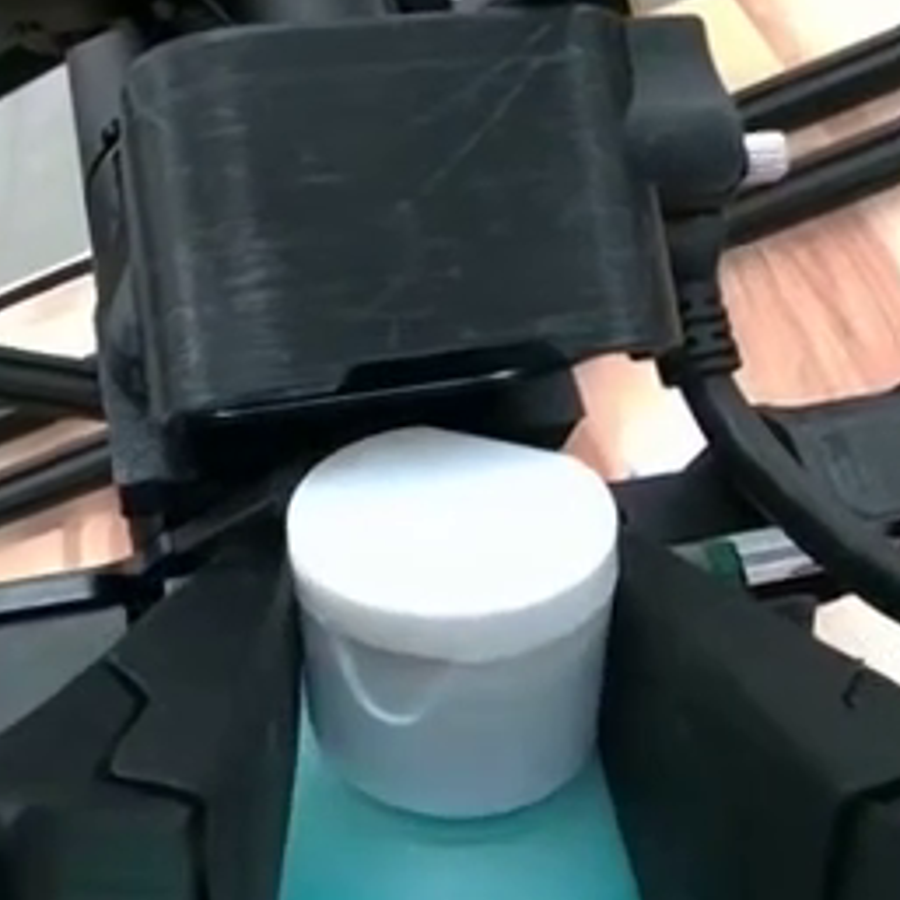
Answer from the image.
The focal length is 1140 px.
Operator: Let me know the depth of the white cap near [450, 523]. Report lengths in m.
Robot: Roughly 0.093 meters.
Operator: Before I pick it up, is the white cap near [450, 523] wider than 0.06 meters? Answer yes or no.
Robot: No.
